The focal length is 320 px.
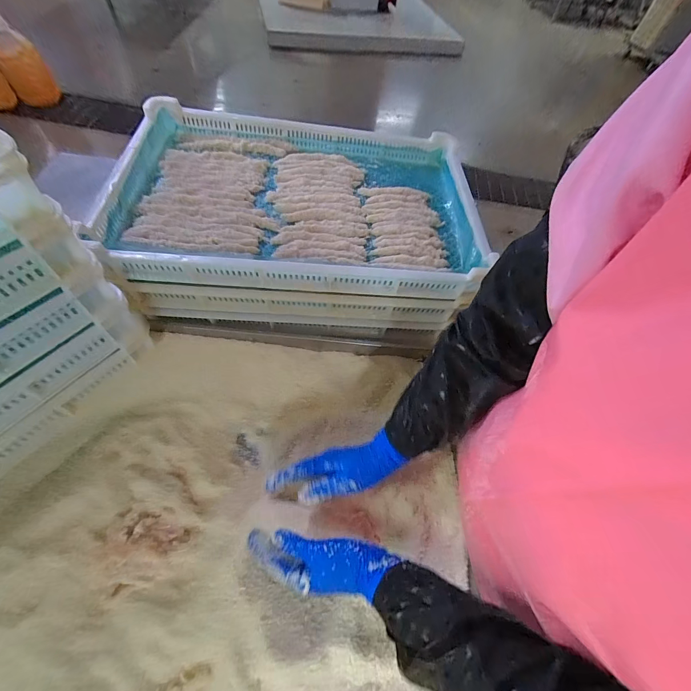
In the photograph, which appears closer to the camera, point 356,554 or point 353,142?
point 356,554

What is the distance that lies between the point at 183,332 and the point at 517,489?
529 millimetres

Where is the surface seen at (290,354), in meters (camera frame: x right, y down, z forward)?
(-0.098, 0.017, 0.568)

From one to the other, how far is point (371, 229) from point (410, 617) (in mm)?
517

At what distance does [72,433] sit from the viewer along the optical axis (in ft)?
1.674

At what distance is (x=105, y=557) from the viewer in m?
0.404

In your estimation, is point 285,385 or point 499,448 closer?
point 499,448

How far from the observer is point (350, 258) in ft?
1.633

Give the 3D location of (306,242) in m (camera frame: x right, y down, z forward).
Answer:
(-0.061, -0.160, 0.500)

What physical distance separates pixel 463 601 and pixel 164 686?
36.1 centimetres

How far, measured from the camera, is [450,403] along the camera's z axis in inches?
15.41

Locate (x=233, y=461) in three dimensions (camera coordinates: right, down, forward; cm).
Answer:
(-17.7, 18.4, 50.7)

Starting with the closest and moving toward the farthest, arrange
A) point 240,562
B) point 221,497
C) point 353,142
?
point 240,562 < point 221,497 < point 353,142

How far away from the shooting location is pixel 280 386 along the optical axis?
564 mm

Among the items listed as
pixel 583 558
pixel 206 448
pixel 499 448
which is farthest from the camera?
pixel 206 448

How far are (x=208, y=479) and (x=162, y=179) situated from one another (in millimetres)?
507

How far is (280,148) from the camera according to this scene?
0.636 metres

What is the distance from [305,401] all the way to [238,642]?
1.042 ft

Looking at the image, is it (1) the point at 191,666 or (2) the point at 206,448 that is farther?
(2) the point at 206,448

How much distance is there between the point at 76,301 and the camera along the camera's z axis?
0.353 metres

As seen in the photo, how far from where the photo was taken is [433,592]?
0.314 meters

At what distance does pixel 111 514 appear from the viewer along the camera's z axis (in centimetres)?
43.3

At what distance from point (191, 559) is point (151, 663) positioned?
0.103m
